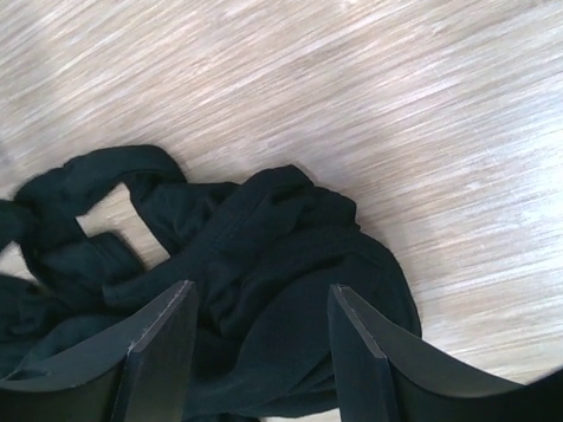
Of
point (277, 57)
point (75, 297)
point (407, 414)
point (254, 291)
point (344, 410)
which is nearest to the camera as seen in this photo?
point (407, 414)

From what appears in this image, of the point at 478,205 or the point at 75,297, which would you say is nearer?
the point at 478,205

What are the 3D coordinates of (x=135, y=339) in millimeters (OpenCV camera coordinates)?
(-29, 26, 90)

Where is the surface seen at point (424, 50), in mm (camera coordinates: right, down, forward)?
(63, -71, 210)

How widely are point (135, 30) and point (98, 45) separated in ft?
0.084

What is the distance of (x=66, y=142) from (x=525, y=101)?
0.245m

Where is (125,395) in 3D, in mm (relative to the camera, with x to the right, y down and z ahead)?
(-26, 31, 75)

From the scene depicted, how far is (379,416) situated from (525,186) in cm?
16.1

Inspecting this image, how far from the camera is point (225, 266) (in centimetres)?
21.6

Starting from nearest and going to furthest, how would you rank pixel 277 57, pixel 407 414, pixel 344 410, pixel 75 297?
pixel 407 414 < pixel 344 410 < pixel 277 57 < pixel 75 297

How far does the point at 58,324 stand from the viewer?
252mm

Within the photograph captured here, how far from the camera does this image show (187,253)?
8.84 inches

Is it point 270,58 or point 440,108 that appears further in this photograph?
point 270,58

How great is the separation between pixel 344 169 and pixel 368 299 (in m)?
0.067

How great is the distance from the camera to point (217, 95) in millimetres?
243

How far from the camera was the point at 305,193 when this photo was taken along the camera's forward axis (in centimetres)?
21.3

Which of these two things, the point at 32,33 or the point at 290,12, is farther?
the point at 32,33

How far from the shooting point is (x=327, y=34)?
0.727 ft

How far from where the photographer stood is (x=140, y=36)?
0.828 ft

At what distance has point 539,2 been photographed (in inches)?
7.64

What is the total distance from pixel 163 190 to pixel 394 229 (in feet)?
0.383

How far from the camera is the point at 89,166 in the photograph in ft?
0.836

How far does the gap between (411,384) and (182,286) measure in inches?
3.27
